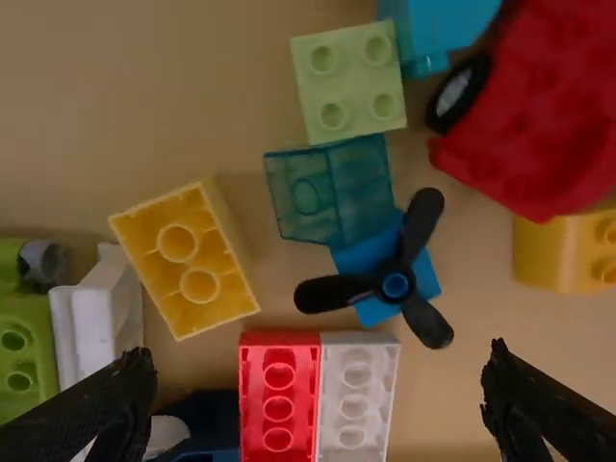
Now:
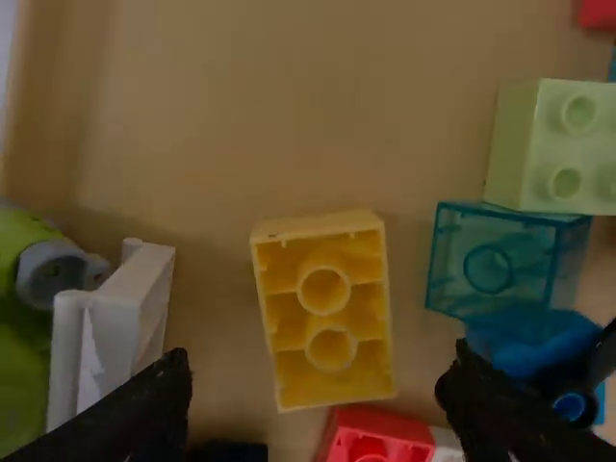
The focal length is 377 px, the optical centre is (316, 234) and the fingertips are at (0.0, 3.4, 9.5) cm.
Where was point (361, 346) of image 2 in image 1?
[223, 279]
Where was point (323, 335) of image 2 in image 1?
[190, 277]
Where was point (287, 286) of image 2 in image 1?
[156, 248]
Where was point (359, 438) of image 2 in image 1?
[265, 352]
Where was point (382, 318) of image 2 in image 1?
[227, 253]
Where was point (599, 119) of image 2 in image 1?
[341, 60]
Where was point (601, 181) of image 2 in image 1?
[364, 106]
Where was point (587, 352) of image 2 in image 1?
[400, 237]
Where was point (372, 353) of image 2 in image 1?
[238, 282]
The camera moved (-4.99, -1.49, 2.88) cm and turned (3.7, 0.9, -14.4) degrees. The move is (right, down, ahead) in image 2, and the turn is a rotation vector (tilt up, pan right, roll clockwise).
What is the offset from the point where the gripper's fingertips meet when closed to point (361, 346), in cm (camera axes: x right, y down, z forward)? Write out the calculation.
Same point in image 1: (223, 279)
Lens distortion: small
Corrected for the turn = (223, 279) rotated by (-3.7, -0.9, 14.4) degrees = (205, 278)
Shift in x = 205 - 361 = -156 px
Pixels from centre = 205 - 316 = -111 px
Depth = (focal length * move right - pixels from centre * move ahead) / shift = (377 * (-4.99) - (-111) * 2.88) / (-156) = (-1881.23 - (-319.68)) / (-156) = -1561.55 / (-156) = 10.0 cm
Right of the camera = (x - centre x) * depth / focal length = (361 - 316) * 10.0 / 377 = 1.2 cm
Down from the camera = (y - centre y) * depth / focal length = (346 - 234) * 10.0 / 377 = 3.0 cm
From the fingertips = (right, down, depth) - fingertips = (1.2, 3.0, 10.0) - (0.0, 3.4, 9.5) = (1.2, -0.4, 0.5) cm
If I closed now, would that point be between the fingertips? maybe
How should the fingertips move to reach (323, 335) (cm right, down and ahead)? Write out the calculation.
Same point in image 1: (190, 277)
Lens distortion: small
Corrected for the turn = (190, 277) rotated by (-3.7, -0.9, 14.4) degrees = (173, 268)
Shift in x = 173 - 323 = -150 px
Pixels from centre = 173 - 316 = -143 px
Depth = (focal length * move right - pixels from centre * move ahead) / shift = (377 * (-4.99) - (-143) * 2.88) / (-150) = (-1881.23 - (-411.84)) / (-150) = -1469.39 / (-150) = 9.8 cm
Right of the camera = (x - centre x) * depth / focal length = (323 - 316) * 9.8 / 377 = 0.2 cm
Down from the camera = (y - centre y) * depth / focal length = (335 - 234) * 9.8 / 377 = 2.6 cm
From the fingertips = (right, down, depth) - fingertips = (0.2, 2.6, 9.8) - (0.0, 3.4, 9.5) = (0.2, -0.8, 0.3) cm
If I closed now, would that point be between the fingertips? maybe
